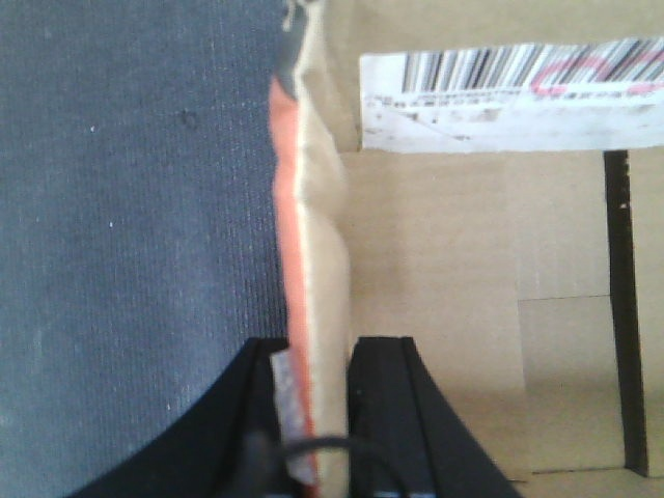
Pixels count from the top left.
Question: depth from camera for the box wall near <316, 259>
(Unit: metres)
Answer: 0.081 metres.

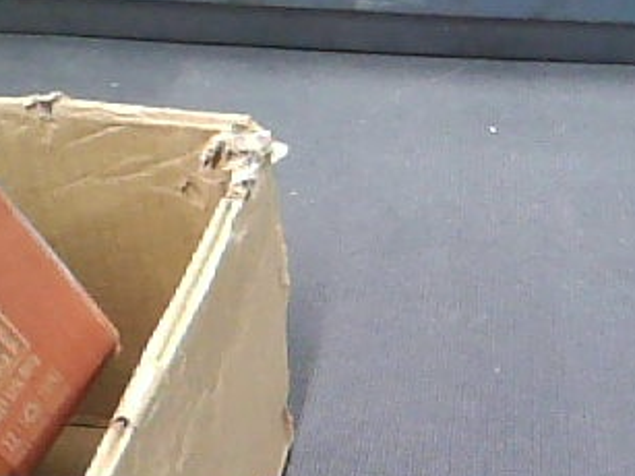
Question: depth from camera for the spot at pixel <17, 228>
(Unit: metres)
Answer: 0.329 metres.

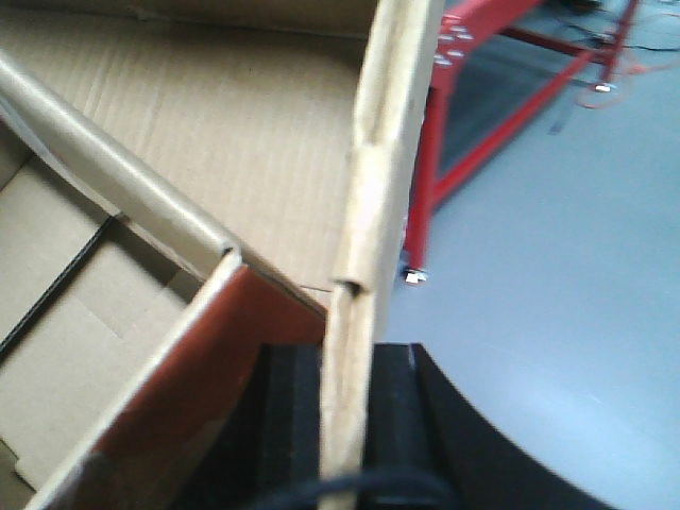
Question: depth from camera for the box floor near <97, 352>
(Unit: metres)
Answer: 0.286 metres.

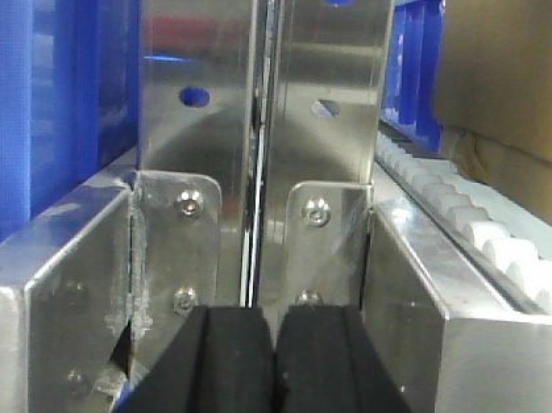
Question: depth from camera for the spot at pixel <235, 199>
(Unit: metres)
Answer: 0.282 metres.

